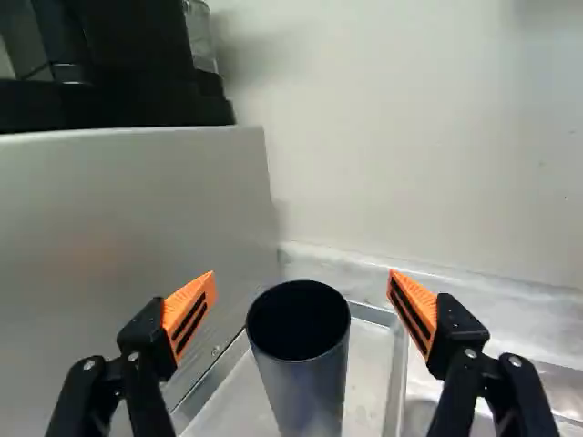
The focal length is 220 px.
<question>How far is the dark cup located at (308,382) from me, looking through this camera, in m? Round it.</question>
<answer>0.16 m.</answer>
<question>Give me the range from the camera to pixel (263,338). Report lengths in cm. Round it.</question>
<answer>21 cm.</answer>
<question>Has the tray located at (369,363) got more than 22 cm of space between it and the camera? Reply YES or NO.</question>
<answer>YES.</answer>
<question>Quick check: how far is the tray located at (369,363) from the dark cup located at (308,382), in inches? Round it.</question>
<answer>8 in.</answer>
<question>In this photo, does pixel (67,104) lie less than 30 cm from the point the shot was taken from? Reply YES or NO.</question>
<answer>YES.</answer>
